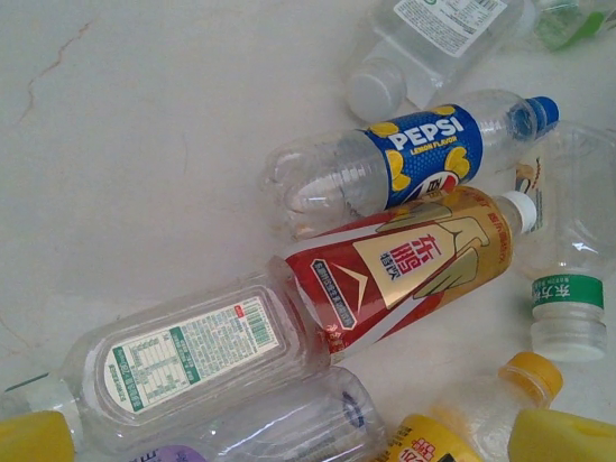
(1) If this image were projected onto a thin screen and watched from in front of the screen, would the Pepsi bottle at (417, 146) appear to the left or right of the green-banded bottle at (569, 269)? Answer in JSON.
Solution: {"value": "left"}
(2) If the green-banded bottle at (569, 269) were slid straight toward the Pepsi bottle at (417, 146), would it move right or left across the image? Answer in JSON.
Solution: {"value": "left"}
